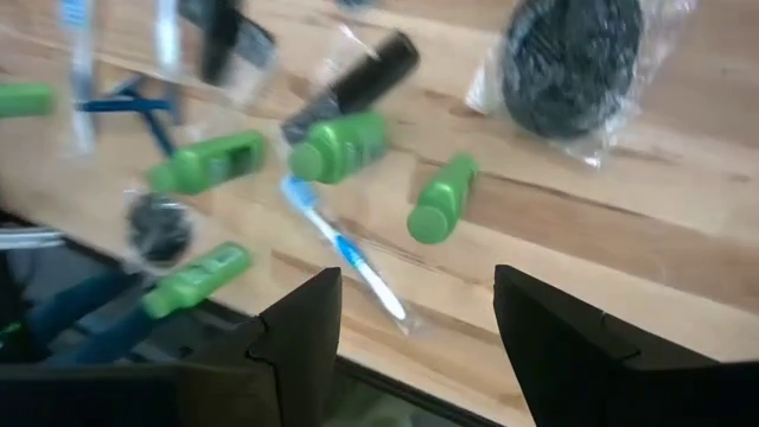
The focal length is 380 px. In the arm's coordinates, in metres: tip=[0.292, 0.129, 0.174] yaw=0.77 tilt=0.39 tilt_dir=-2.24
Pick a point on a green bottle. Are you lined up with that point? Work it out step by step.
Green bottle: at (441, 201)
Where the gripper would land: (502, 141)
Offset right in the image ≈ -0.018 m
Offset up in the image ≈ -0.014 m
Image right, in the arm's axes = (cos(yaw), sin(yaw)) = (cos(0.77), sin(0.77)) = (0.718, 0.696)
Image up, in the arm's axes = (-sin(yaw), cos(yaw)) = (-0.696, 0.718)
Move = offset right × image right + offset up × image up = -0.018 × (0.718, 0.696) + (-0.014) × (-0.696, 0.718) = (-0.003, -0.023) m
Goal = tip + move = (0.292, 0.129) + (-0.003, -0.023) = (0.289, 0.106) m
Length of the move = √((-0.003)² + (-0.023)²) = 0.023 m
Lined up (within 0.02 m)? 0.023 ≥ 0.02, so no
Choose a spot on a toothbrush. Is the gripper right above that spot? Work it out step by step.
Toothbrush: at (345, 250)
Where the gripper would land: (502, 141)
Offset right in the image ≈ -0.117 m
Offset up in the image ≈ -0.102 m
Image right, in the arm's axes = (cos(yaw), sin(yaw)) = (cos(0.77), sin(0.77)) = (0.718, 0.696)
Image up, in the arm's axes = (-sin(yaw), cos(yaw)) = (-0.696, 0.718)
Move = offset right × image right + offset up × image up = -0.117 × (0.718, 0.696) + (-0.102) × (-0.696, 0.718) = (-0.013, -0.155) m
Goal = tip + move = (0.292, 0.129) + (-0.013, -0.155) = (0.279, -0.026) m
Length of the move = √((-0.013)² + (-0.155)²) = 0.156 m
Lined up (within 0.02 m)? 0.156 ≥ 0.02, so no
